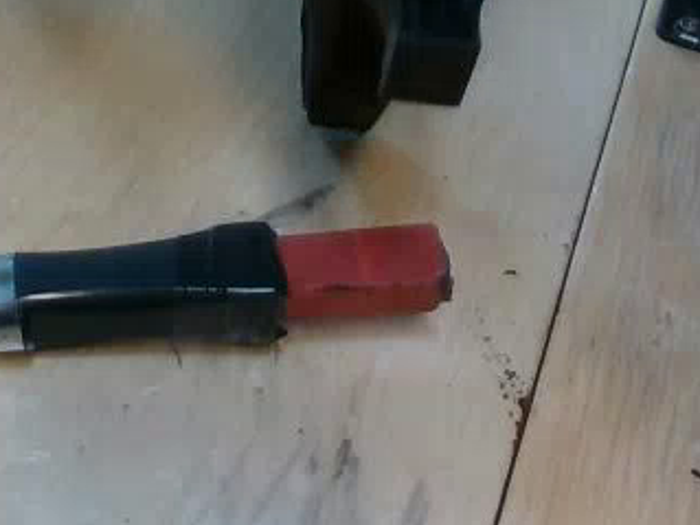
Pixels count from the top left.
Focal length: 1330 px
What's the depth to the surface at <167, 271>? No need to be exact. 35 cm
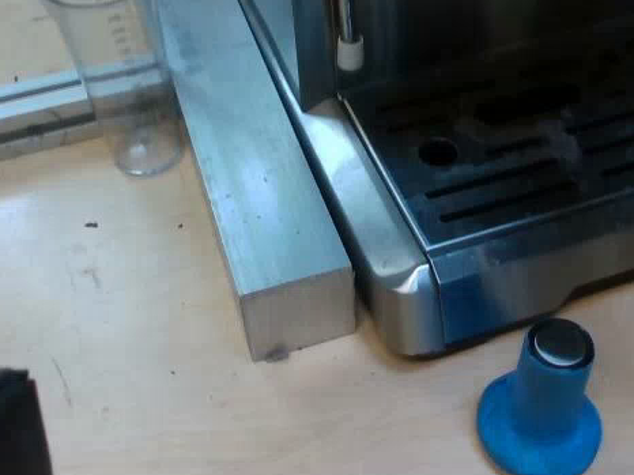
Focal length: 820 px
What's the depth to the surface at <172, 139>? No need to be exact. 46 cm
